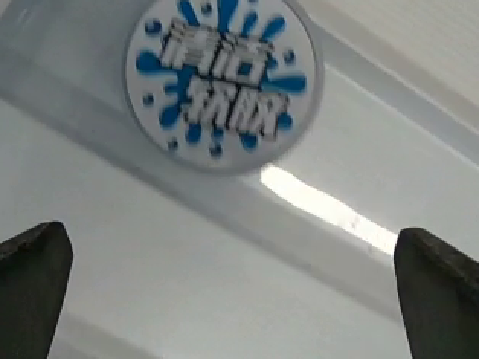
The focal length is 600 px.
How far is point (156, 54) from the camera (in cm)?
17.9
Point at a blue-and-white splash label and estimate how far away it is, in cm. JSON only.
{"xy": [223, 63], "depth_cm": 18.2}
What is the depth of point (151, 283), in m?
0.254
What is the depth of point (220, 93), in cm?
18.3
